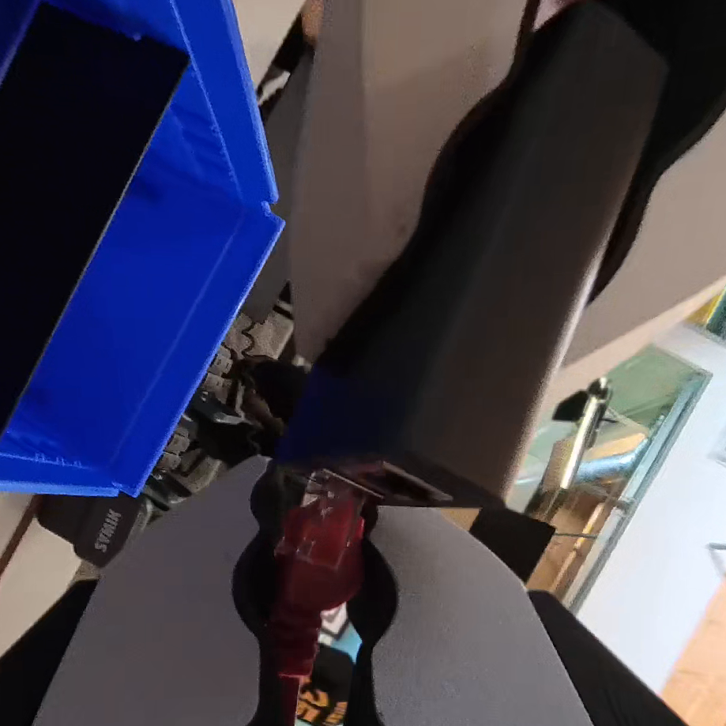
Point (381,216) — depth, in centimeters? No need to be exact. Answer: About 9cm from the camera.
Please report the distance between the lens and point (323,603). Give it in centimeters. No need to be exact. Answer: 10cm or so.
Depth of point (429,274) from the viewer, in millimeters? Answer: Estimated at 85mm.
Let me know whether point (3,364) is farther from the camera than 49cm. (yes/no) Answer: no
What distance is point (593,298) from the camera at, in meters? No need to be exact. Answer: That's 0.09m.
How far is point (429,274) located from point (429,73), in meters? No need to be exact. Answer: Best guess: 0.02m.
